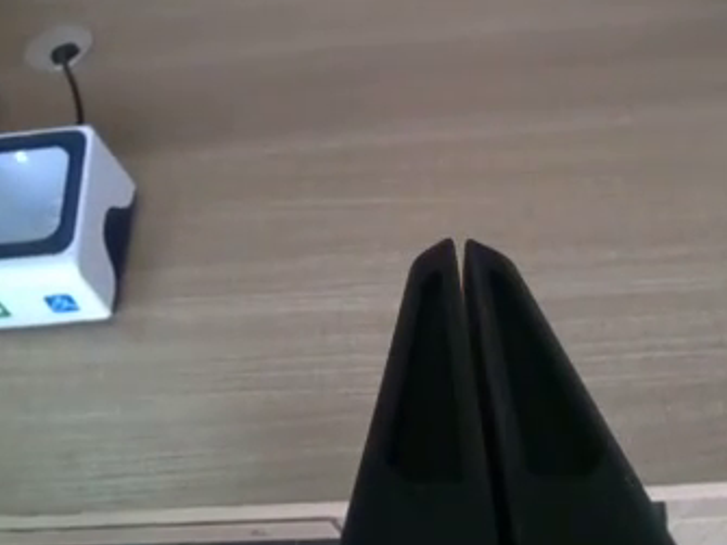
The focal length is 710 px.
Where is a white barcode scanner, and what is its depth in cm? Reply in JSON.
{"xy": [40, 203], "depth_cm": 43.3}
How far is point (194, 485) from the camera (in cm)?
39.3
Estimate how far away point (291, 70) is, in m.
0.56
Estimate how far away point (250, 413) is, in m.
0.41
